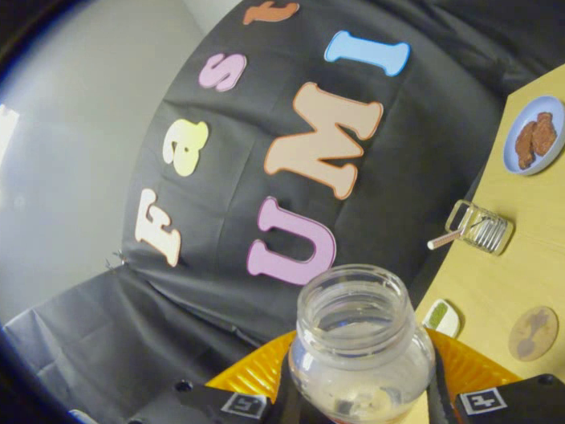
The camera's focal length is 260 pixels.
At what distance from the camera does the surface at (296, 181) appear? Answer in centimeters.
79.2 cm
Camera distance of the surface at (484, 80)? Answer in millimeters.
559 mm
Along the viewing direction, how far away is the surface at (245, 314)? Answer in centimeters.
89.6 cm
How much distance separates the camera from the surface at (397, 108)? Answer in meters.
0.675 m
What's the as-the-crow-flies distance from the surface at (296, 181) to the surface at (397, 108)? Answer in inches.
15.6 in
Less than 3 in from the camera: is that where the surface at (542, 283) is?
No
